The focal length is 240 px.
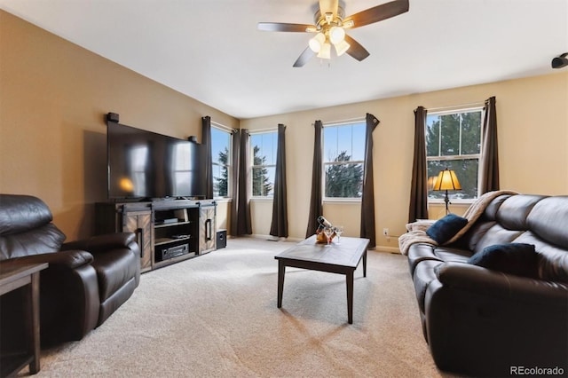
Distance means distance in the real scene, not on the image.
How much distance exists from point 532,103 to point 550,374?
376 centimetres

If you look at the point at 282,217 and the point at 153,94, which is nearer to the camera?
the point at 153,94

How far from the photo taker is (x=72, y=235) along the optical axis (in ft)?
8.78

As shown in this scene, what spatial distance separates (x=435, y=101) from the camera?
3.89 metres

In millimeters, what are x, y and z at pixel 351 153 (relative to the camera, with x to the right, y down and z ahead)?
(1279, -669, 4605)

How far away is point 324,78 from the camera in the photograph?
11.4 feet

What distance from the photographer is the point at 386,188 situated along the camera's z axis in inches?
165

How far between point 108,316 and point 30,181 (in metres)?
1.64

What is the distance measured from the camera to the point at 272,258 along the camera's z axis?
3.55 meters

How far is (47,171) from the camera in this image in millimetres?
2480

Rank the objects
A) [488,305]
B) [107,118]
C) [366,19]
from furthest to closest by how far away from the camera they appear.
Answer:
[107,118], [366,19], [488,305]

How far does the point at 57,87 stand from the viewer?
2549mm

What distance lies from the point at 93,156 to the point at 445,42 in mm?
4202

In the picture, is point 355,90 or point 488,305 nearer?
point 488,305

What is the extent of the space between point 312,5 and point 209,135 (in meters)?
2.89

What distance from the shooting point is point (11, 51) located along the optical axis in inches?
88.0

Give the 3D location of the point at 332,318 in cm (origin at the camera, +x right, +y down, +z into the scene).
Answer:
(39, 103, 192)

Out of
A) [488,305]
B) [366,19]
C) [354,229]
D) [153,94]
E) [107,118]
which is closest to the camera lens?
[488,305]

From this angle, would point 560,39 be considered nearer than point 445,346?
No

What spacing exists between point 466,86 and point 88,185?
5404mm

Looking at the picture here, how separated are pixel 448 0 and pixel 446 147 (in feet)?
8.06

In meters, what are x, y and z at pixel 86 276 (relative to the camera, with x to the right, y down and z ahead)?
(-1.28, 0.57, 1.57)

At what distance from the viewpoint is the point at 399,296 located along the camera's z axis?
7.61ft
